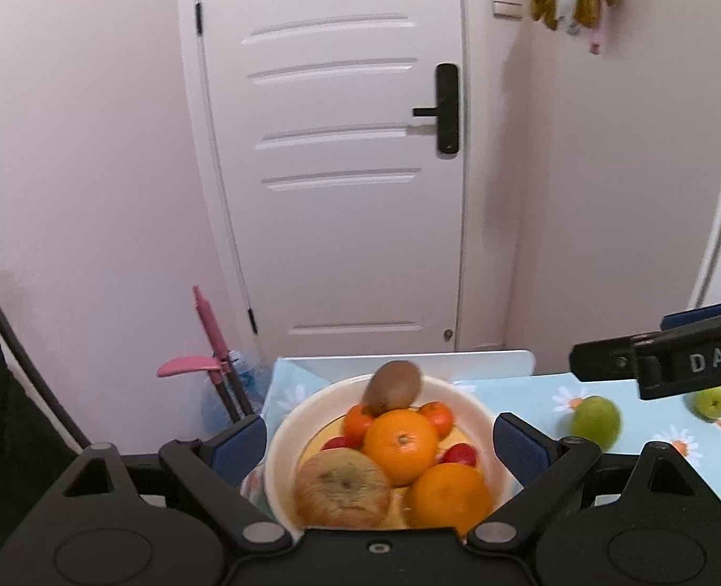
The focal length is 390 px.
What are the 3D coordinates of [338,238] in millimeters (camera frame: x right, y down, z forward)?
(-70, -178, 1268)

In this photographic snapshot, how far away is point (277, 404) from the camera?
13.62 inches

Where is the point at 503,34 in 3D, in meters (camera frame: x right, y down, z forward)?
(0.396, -0.760, 0.902)

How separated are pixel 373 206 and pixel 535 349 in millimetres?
669

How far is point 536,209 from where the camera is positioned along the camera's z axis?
3.471 feet

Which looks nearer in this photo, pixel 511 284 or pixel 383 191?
pixel 383 191

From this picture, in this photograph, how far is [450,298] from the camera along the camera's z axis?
4.475 ft

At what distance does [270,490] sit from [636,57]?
0.791 meters

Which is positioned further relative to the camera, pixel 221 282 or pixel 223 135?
pixel 221 282

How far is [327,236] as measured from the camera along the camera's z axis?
1267 millimetres

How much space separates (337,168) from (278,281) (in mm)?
448

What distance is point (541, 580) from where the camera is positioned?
42 millimetres

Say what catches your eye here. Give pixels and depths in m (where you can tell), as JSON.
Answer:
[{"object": "russet apple", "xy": [342, 488], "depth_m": 0.236}, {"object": "cream bowl", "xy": [288, 435], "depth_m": 0.324}, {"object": "brown kiwi", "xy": [396, 385], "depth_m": 0.319}, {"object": "light blue daisy cloth", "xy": [700, 461]}, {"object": "white door", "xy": [341, 176], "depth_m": 1.164}]

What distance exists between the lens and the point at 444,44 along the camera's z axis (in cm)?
93.8

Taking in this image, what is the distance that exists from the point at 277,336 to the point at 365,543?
1.460 metres

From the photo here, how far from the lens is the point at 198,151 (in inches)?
43.70

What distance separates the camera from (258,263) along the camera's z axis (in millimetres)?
1321

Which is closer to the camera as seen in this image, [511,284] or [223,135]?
[223,135]
